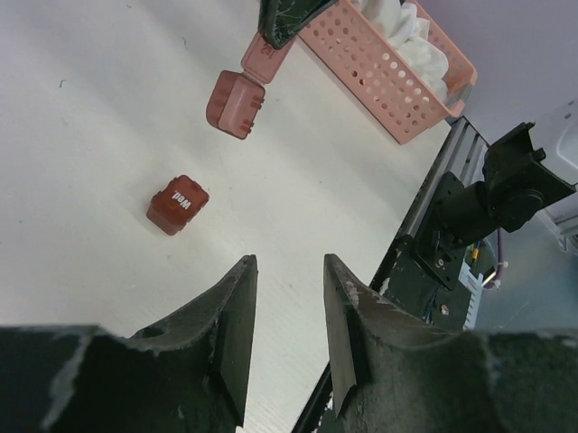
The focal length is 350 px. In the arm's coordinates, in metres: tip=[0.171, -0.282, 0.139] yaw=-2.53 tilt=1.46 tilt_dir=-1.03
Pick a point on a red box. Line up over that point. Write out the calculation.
Red box: pixel (175, 205)
Going straight down, the gripper lands at: (197, 329)
Offset right in the image: about -0.034 m
Offset up in the image: about 0.077 m
Image right, in the arm's axes = (cos(yaw), sin(yaw)) = (cos(-2.53), sin(-2.53)) = (-0.819, -0.574)
Image up, in the arm's axes = (-sin(yaw), cos(yaw)) = (0.574, -0.819)
Move = offset right * image right + offset up * image up = -0.034 * (-0.819, -0.574) + 0.077 * (0.574, -0.819) = (0.072, -0.044) m
Target = tip + move = (0.171, -0.282) + (0.072, -0.044) = (0.243, -0.326) m
Distance to move = sqrt(0.072^2 + (-0.044)^2) = 0.084 m
Lined up before the move (within 0.02 m)? 0.084 >= 0.02, so no
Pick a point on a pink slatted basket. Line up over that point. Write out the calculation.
Pink slatted basket: pixel (344, 40)
Going straight down, the gripper lands at: (197, 329)
Offset right in the image: about 0.124 m
Offset up in the image: about 0.368 m
Image right, in the arm's axes = (cos(yaw), sin(yaw)) = (cos(-2.53), sin(-2.53)) = (-0.819, -0.574)
Image up, in the arm's axes = (-sin(yaw), cos(yaw)) = (0.574, -0.819)
Move = offset right * image right + offset up * image up = 0.124 * (-0.819, -0.574) + 0.368 * (0.574, -0.819) = (0.110, -0.373) m
Target = tip + move = (0.171, -0.282) + (0.110, -0.373) = (0.281, -0.655) m
Distance to move = sqrt(0.110^2 + (-0.373)^2) = 0.389 m
Lined up before the move (within 0.02 m)? 0.389 >= 0.02, so no
